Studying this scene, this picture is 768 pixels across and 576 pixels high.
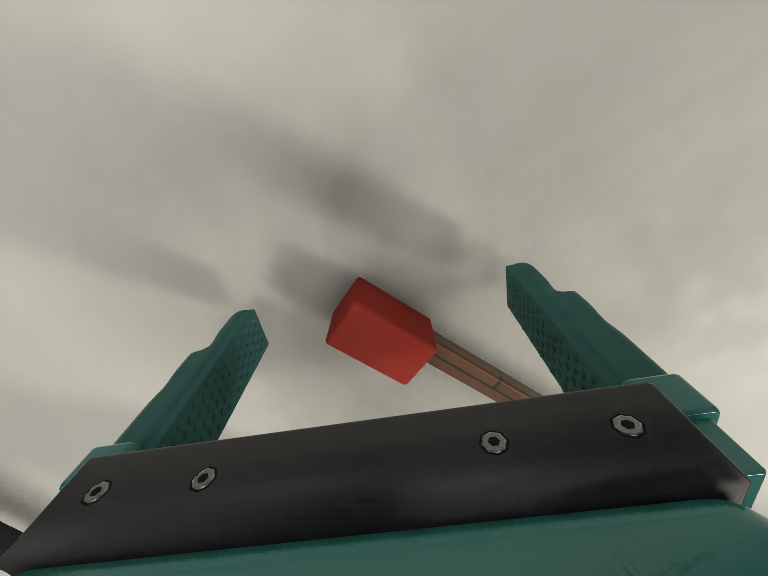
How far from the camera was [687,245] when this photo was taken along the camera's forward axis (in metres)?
0.163

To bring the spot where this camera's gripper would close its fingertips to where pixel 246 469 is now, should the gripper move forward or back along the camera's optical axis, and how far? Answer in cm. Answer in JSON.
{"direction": "back", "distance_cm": 9.3}

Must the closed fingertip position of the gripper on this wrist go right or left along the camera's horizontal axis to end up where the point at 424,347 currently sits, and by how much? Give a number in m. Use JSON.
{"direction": "right", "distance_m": 0.020}

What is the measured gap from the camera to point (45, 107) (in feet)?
0.454

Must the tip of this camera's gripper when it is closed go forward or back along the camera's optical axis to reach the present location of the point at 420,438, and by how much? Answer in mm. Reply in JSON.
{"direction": "back", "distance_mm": 94}

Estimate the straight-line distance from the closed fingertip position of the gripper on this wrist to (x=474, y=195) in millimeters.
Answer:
66

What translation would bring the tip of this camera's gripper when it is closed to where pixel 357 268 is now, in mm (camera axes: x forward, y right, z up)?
(16, -11, 18)

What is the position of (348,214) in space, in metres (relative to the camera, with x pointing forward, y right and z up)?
(0.157, -0.016, 0.034)

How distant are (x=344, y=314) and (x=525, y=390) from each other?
11.7 cm

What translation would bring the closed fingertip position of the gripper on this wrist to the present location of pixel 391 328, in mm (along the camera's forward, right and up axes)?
(-5, 5, -9)

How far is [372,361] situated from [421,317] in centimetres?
3.4

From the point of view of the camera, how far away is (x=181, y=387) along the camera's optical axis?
10.8 centimetres

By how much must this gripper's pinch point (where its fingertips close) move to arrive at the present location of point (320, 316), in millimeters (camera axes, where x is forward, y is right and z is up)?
(28, -32, -7)

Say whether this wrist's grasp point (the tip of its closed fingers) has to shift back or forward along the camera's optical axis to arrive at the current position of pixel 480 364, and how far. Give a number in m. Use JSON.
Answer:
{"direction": "forward", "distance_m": 0.031}

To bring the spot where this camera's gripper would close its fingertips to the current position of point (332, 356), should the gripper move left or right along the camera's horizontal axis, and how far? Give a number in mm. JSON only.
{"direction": "left", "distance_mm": 27}

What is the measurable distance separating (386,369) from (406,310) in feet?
0.098

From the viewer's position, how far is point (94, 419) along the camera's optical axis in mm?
213

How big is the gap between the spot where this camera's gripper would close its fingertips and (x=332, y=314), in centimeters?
3.8

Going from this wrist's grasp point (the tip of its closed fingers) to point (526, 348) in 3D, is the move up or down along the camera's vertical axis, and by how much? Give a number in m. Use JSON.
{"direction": "down", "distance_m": 0.025}

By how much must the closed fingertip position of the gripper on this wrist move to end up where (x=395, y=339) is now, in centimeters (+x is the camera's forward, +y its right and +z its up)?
(-0.2, 0.7, -1.4)
